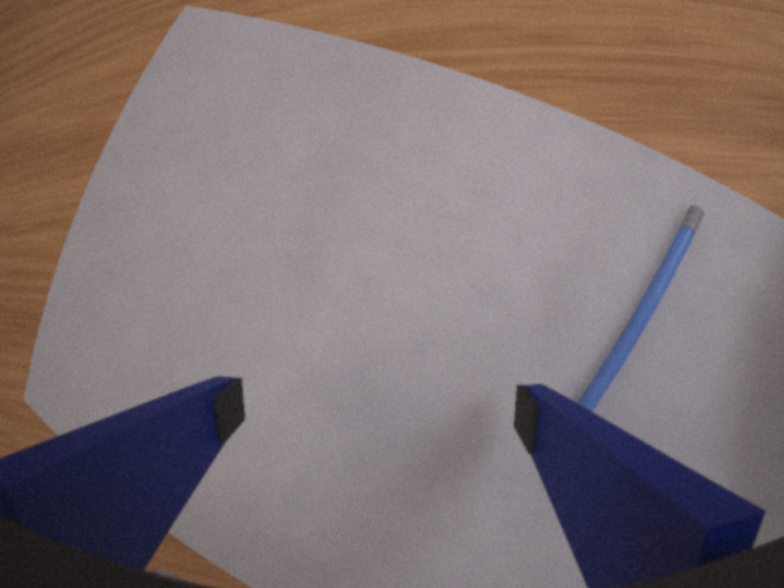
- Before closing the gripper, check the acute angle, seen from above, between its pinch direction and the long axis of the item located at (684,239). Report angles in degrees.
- 57 deg
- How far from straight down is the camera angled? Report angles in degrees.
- 11 deg
